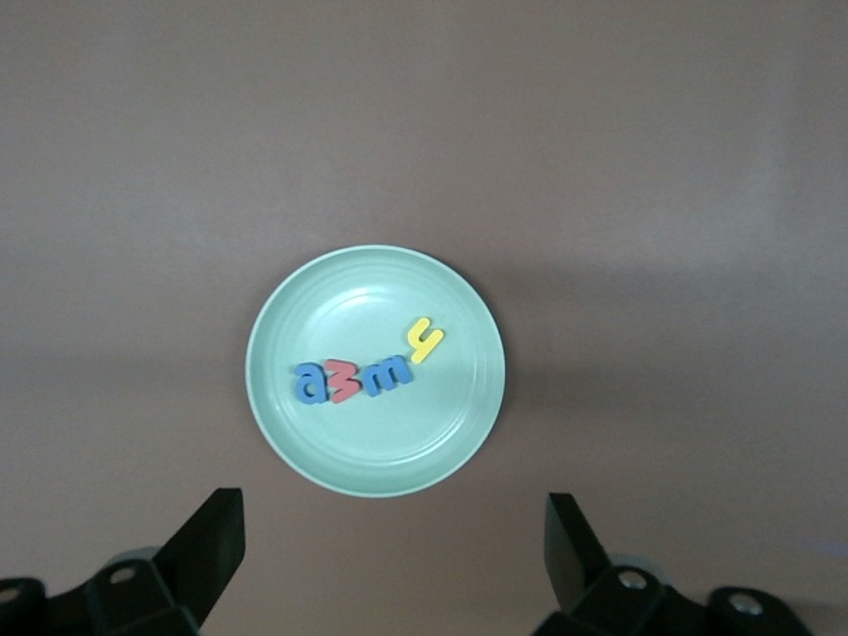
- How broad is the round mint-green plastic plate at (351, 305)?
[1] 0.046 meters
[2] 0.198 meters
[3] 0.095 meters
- 2
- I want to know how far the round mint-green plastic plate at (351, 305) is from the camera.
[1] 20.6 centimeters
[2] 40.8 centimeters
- 2
